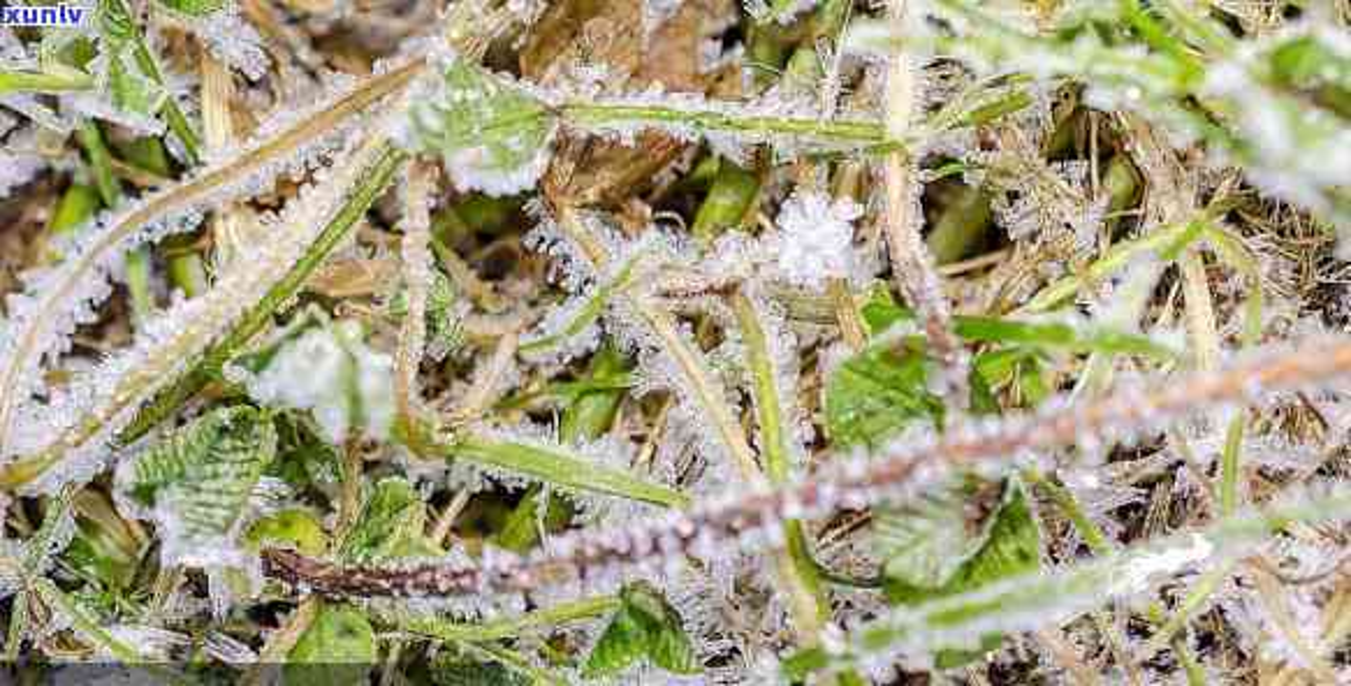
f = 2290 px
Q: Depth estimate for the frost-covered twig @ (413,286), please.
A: 197 millimetres.
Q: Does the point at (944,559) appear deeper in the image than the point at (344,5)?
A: No.
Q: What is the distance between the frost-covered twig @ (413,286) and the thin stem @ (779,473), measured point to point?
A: 35 millimetres.
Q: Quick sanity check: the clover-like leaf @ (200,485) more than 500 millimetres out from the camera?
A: No.
